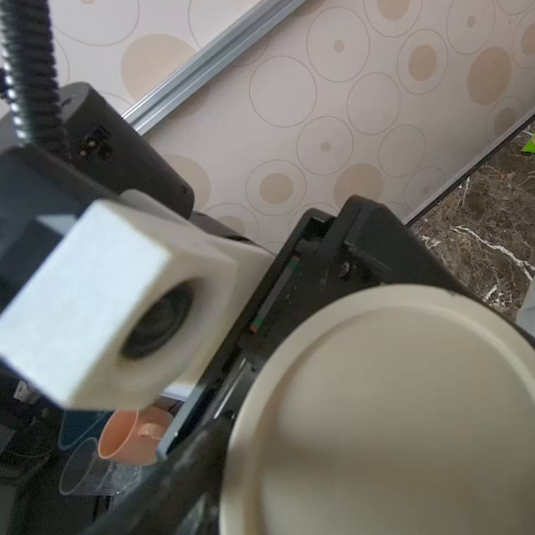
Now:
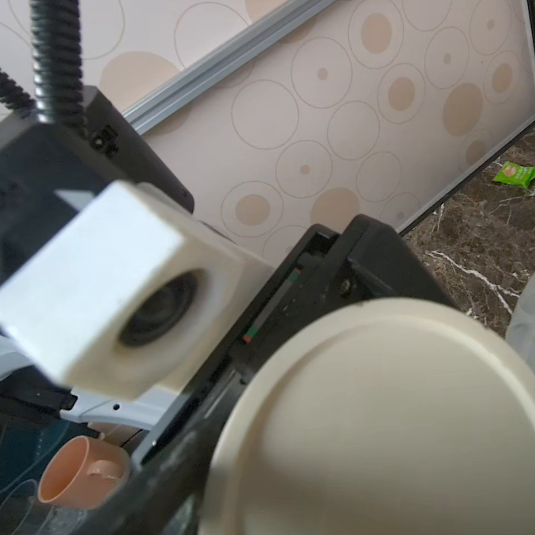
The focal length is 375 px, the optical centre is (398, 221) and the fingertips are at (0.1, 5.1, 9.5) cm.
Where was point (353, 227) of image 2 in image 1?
[347, 210]
